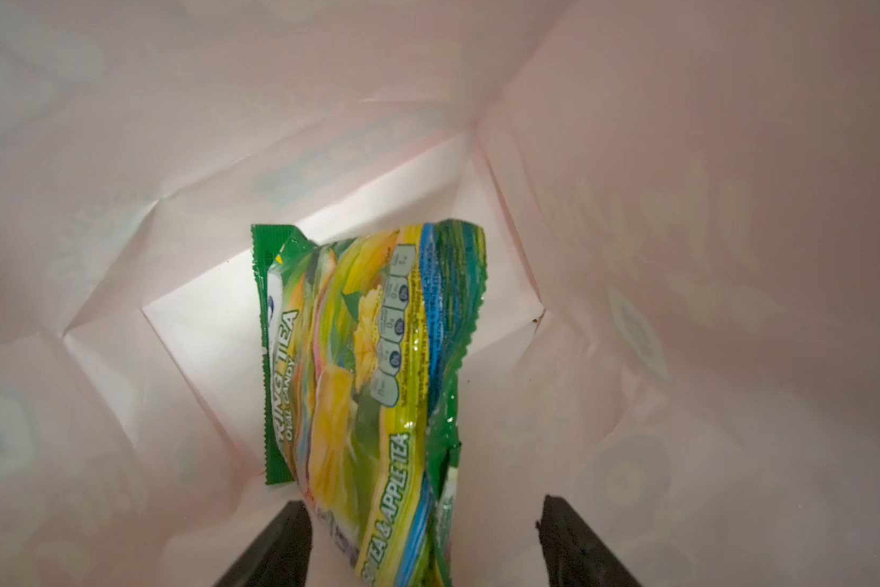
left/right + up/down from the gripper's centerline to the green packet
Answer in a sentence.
The gripper is lined up with the green packet once it moves 19 mm left and 37 mm up.

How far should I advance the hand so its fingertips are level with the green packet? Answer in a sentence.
Only counting the approach direction, the green packet is forward of the fingertip plane by 44 mm.

